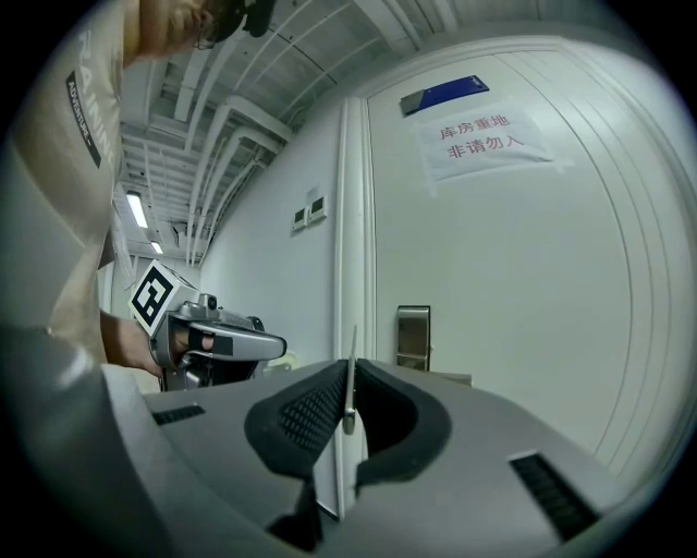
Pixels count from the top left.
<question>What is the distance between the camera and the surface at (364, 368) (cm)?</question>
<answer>About 9.3 centimetres.</answer>
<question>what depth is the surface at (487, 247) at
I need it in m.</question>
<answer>About 0.257 metres.</answer>
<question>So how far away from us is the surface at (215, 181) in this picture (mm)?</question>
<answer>About 1161 millimetres.</answer>
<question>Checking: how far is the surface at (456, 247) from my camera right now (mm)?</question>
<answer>About 293 millimetres.</answer>
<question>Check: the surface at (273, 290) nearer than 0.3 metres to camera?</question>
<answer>No.</answer>
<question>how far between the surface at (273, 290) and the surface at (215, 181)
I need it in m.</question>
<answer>About 1.439 metres.</answer>
